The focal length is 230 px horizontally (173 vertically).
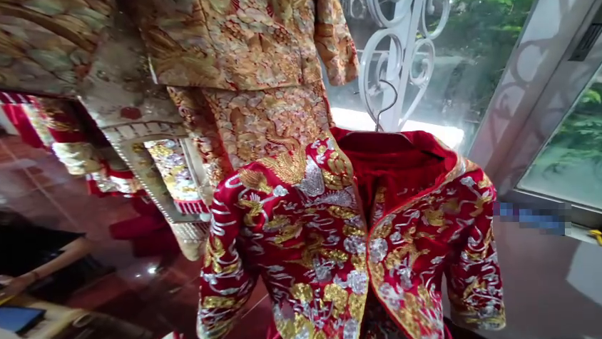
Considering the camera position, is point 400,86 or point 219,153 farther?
point 219,153

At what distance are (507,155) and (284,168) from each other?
22.61 inches

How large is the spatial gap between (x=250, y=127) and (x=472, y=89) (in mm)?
534

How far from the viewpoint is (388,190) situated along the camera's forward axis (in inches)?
12.72

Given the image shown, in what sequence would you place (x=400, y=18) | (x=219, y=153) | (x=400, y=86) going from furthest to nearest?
(x=219, y=153) > (x=400, y=86) > (x=400, y=18)

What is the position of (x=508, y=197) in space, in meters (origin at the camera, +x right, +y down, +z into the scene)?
(0.612, 0.120, 0.554)

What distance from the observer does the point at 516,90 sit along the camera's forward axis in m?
0.381

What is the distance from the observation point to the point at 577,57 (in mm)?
278

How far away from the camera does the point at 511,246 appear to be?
0.565m

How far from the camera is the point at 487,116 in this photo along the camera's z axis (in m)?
0.458

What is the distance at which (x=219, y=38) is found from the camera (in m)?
0.402

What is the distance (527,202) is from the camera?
0.512 metres

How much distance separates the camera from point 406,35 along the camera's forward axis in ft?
0.838

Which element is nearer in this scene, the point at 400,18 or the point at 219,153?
the point at 400,18

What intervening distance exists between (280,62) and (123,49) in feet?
0.768

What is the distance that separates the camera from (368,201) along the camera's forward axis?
0.346 m

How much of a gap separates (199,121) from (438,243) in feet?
1.734

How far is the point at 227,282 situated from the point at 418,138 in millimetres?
434

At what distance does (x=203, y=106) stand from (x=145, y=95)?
0.315 ft

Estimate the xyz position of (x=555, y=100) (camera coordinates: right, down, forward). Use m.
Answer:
(0.523, -0.190, 0.341)

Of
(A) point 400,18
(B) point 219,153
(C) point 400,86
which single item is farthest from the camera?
(B) point 219,153

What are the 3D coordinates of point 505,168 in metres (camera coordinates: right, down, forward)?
(0.547, 0.002, 0.496)
